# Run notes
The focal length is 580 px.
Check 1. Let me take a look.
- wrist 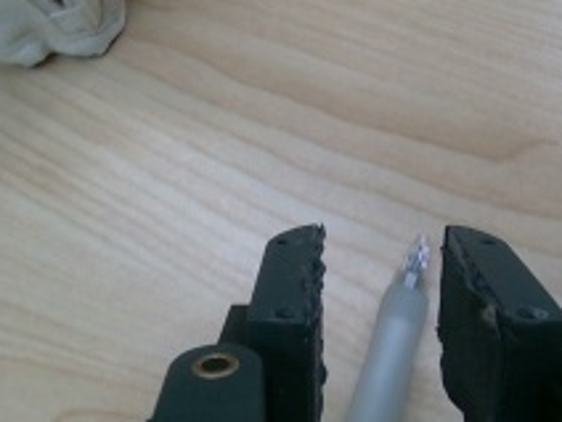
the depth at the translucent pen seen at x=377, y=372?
12.8 cm
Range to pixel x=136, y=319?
15.4 cm
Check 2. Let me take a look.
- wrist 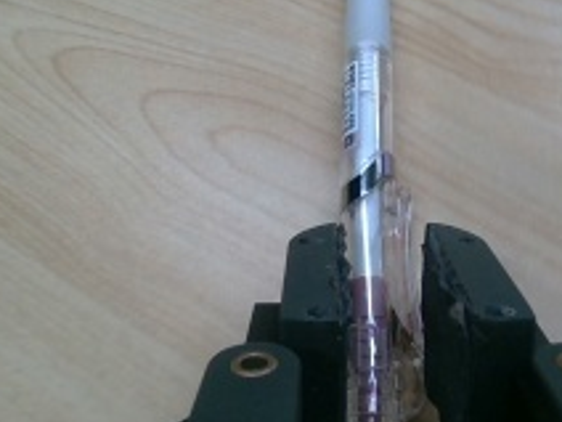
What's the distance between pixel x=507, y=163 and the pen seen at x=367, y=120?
3.8 cm
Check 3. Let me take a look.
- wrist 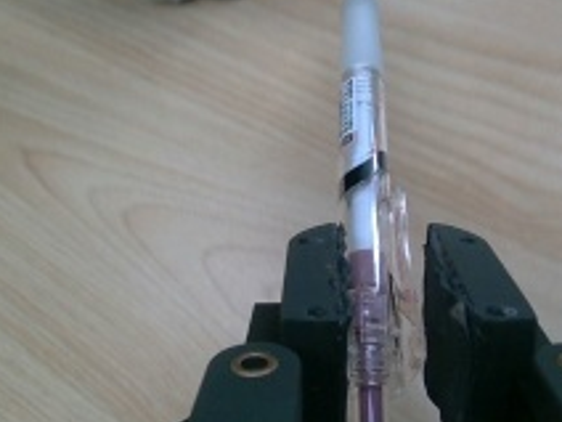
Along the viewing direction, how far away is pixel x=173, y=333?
14.6 cm
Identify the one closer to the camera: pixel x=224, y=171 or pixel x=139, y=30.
pixel x=224, y=171
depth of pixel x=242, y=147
18.3 cm
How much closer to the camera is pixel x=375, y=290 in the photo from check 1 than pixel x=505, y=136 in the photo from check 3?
2.4 cm
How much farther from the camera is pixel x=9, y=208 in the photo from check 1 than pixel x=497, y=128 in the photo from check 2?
4.6 cm
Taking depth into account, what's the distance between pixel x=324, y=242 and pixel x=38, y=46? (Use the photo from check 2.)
10.9 cm
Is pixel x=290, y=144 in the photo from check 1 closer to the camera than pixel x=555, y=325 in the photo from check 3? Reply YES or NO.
NO
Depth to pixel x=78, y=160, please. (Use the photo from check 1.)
18.4 cm
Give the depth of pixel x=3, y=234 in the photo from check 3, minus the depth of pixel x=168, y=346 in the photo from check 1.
2.5 cm
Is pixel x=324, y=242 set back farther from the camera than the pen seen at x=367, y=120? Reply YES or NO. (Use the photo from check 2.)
NO
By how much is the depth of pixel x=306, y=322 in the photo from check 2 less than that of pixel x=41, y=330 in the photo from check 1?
8.3 cm
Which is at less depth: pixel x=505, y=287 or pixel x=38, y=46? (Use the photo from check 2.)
pixel x=505, y=287
